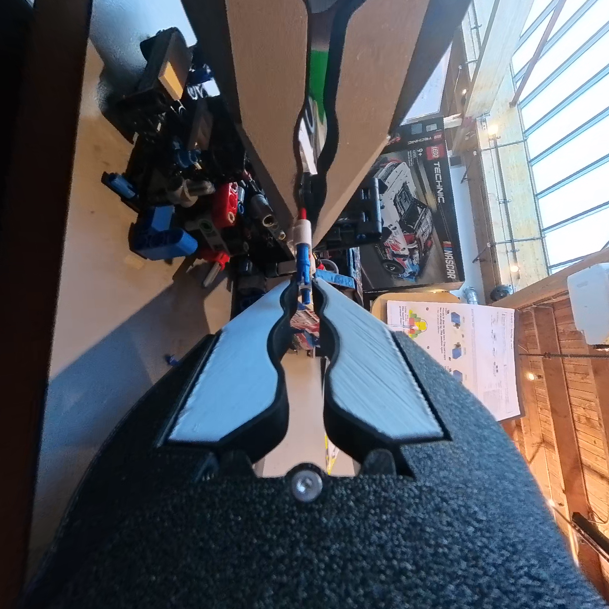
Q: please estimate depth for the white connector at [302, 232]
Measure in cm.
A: 12.2 cm
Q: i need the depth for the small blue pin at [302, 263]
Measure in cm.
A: 11.5 cm
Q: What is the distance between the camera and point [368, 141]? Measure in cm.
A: 11.2 cm
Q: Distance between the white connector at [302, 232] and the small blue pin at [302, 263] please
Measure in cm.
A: 1.7 cm
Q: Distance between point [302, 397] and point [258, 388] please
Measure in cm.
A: 22.6 cm
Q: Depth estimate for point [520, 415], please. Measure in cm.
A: 73.3 cm
